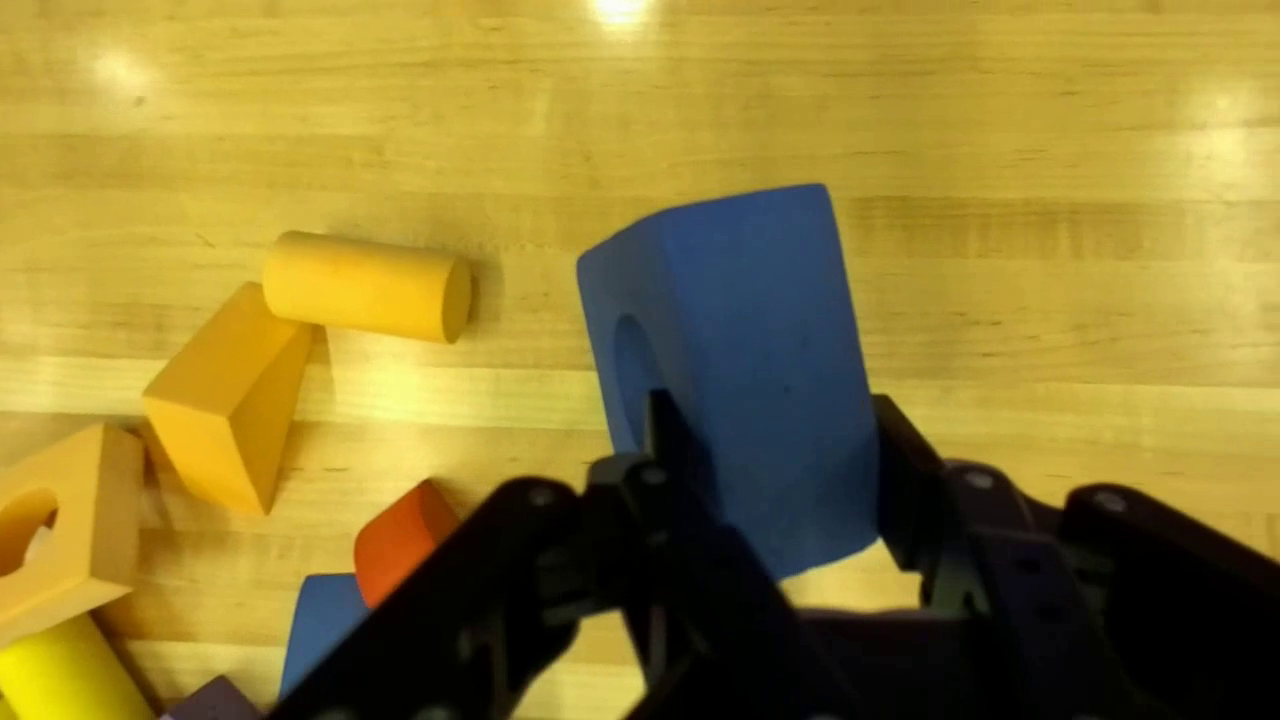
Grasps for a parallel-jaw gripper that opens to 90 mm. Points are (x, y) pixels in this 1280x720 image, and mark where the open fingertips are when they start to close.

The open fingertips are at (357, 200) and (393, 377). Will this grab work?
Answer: Yes

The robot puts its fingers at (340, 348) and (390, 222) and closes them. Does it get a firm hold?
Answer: Yes

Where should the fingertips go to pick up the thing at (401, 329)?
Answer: [[376, 356], [393, 222]]

